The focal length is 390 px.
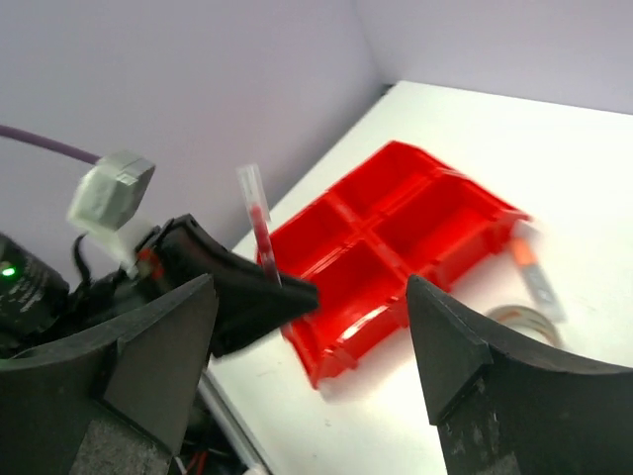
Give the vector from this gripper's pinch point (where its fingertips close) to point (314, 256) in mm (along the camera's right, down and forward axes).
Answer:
(-13, 18, 514)

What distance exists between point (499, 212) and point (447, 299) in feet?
1.342

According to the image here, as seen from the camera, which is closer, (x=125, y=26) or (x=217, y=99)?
(x=125, y=26)

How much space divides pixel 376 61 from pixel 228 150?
1.350 ft

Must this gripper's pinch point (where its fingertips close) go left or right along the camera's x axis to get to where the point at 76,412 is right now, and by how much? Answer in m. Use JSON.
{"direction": "left", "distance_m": 0.038}

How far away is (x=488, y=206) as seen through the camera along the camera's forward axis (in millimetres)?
533

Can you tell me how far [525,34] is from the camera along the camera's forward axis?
0.587 metres

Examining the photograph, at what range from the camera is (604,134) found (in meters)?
0.565

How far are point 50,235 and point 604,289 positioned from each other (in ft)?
2.523

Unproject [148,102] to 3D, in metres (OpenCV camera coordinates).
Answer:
(-0.283, -0.213, 0.619)

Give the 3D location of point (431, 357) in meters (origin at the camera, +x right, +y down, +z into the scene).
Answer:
(0.031, 0.036, 0.113)

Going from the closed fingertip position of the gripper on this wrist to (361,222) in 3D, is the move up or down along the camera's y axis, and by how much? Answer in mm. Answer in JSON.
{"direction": "up", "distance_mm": 37}

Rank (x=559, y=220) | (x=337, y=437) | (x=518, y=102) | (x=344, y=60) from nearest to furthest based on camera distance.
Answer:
(x=337, y=437) → (x=559, y=220) → (x=518, y=102) → (x=344, y=60)

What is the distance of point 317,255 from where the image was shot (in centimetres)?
66.1

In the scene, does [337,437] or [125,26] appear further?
[125,26]

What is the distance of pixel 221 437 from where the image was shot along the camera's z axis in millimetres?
528

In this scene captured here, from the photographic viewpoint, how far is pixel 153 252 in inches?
9.89

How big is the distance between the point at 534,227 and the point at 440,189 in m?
0.135

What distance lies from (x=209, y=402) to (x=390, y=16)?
2.491ft

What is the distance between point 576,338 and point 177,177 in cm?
64.4

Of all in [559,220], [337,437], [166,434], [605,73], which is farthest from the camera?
[605,73]

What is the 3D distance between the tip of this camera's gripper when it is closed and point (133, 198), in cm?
14.9

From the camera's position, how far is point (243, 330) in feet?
0.950

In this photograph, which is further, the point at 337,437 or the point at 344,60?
the point at 344,60

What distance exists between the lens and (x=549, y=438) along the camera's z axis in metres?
0.058

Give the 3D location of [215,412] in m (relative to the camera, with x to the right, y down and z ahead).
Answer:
(-0.157, 0.254, 0.551)

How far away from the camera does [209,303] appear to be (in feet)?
0.465
